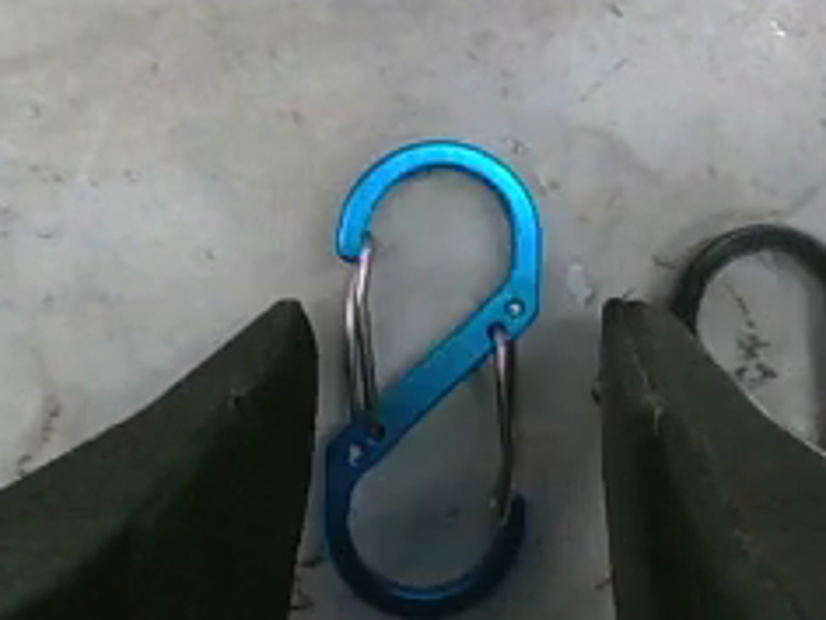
Longest side of the blue clip — how long? I need it in m. Leave out the unit. -> 0.05
How far away from the viewer does the blue clip sit? I need it in m. Leave out the unit. -> 0.15
Is the breadth of the blue clip smaller than 0.04 m? Return a boolean. -> true
